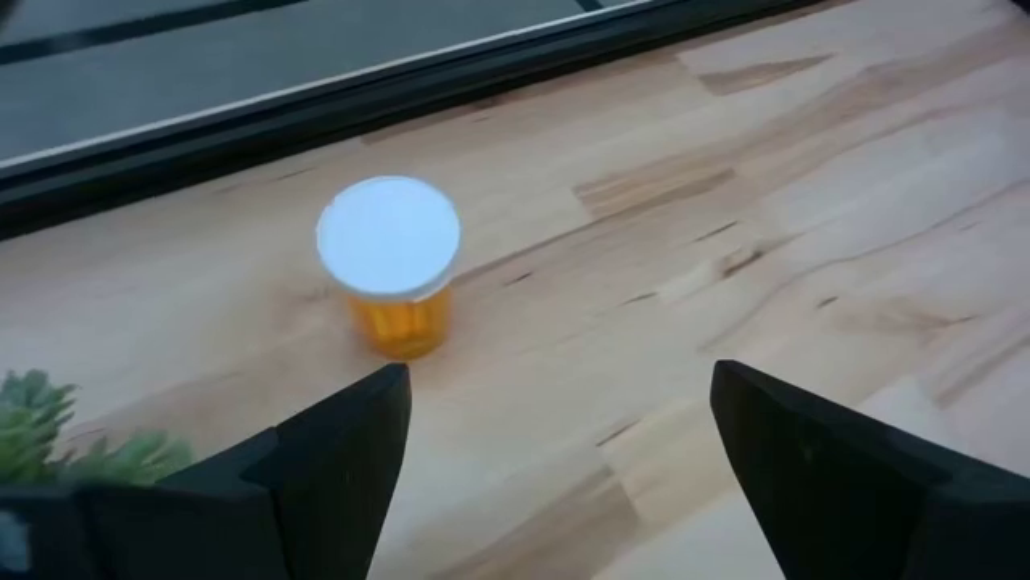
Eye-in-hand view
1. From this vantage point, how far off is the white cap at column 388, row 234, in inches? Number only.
6.6
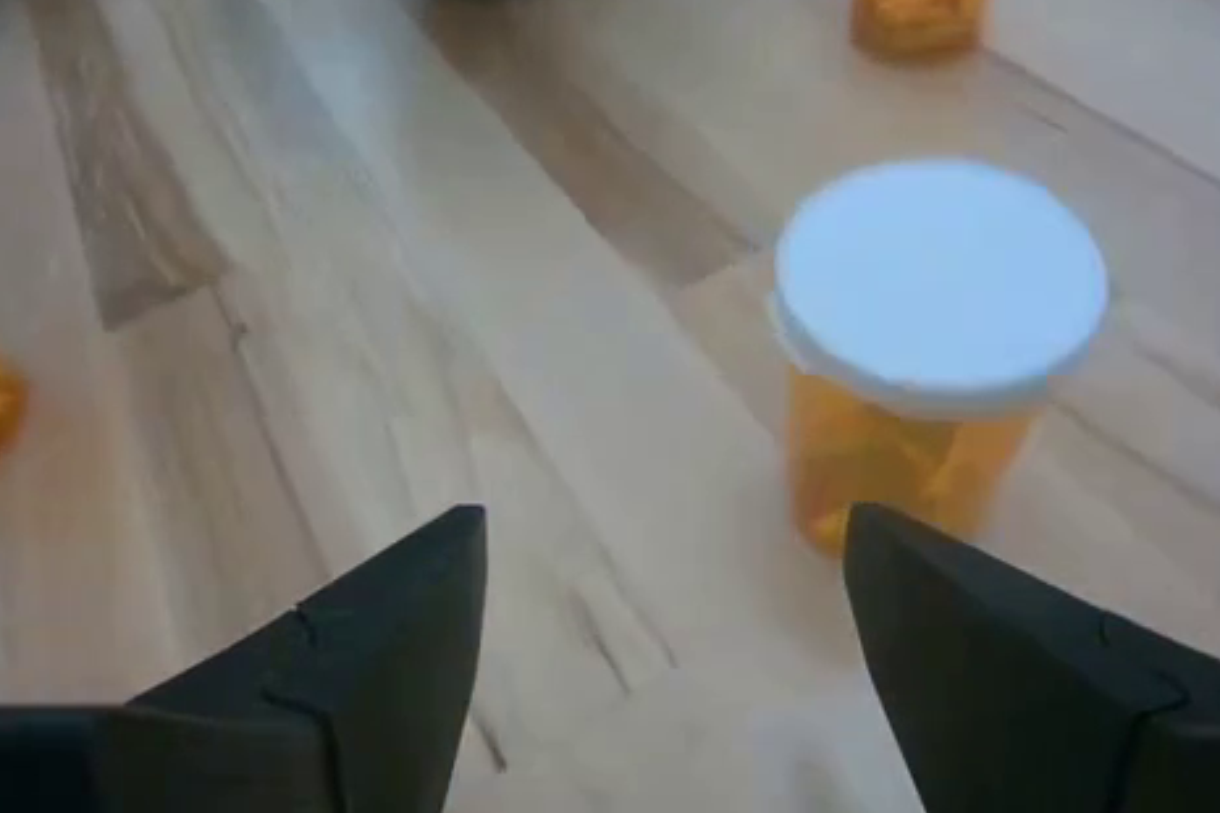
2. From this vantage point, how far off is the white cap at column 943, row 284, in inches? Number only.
4.6
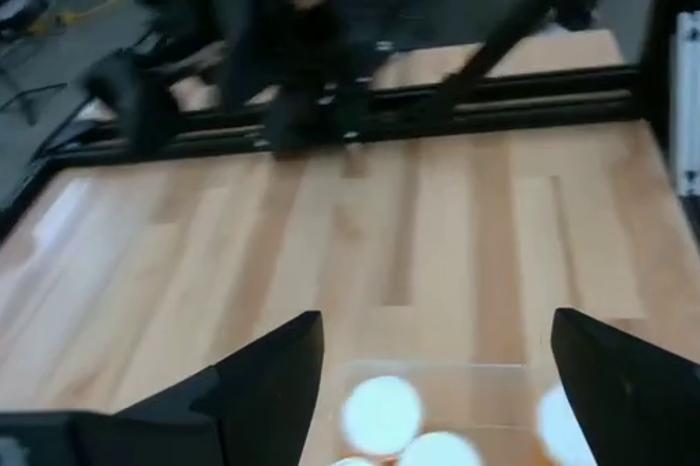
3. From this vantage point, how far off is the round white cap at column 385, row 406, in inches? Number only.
9.8
